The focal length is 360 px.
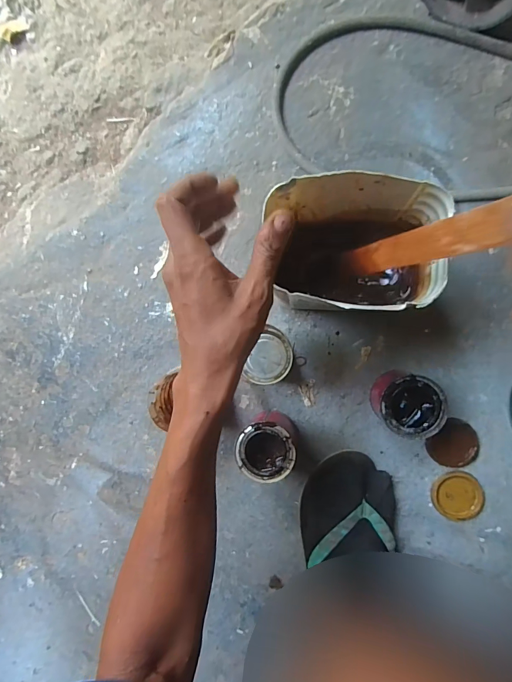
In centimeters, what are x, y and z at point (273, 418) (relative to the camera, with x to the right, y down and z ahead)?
(2.4, 10.7, 50.1)

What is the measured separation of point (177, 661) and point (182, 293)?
0.287m

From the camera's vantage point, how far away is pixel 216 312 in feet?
0.853

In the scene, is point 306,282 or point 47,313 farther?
point 47,313

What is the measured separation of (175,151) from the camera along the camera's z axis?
21.15 inches

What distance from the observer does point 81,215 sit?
1.906 ft

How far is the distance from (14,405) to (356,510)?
0.532m

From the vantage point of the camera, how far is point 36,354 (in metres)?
0.572

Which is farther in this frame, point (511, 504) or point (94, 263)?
point (94, 263)

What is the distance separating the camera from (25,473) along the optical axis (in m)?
0.571

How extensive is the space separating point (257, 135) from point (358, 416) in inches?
16.46

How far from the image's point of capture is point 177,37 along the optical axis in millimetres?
630

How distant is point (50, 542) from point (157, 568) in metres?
0.397

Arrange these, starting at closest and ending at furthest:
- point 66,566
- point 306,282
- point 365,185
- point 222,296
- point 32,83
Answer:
point 222,296
point 365,185
point 306,282
point 66,566
point 32,83

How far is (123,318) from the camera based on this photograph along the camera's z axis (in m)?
0.547

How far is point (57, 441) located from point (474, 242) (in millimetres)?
593

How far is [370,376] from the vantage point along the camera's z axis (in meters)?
0.496

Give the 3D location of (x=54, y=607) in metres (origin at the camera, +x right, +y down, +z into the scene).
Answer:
(-0.312, 0.412, 0.564)

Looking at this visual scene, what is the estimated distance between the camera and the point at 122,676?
0.869 ft

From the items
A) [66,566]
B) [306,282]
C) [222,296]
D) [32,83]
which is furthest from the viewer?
[32,83]

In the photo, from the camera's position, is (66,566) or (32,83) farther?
(32,83)

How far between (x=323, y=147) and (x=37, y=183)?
1.733 feet

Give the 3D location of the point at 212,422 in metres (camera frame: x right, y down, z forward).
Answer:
(-0.033, 0.061, 0.274)
